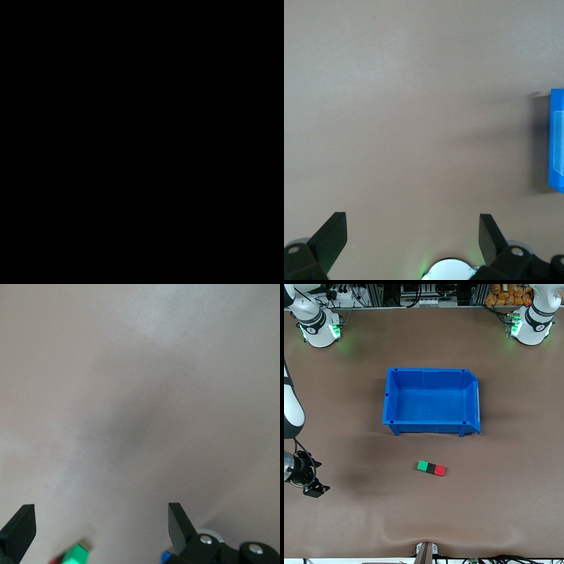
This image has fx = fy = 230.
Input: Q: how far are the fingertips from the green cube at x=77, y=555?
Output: 0.369 m
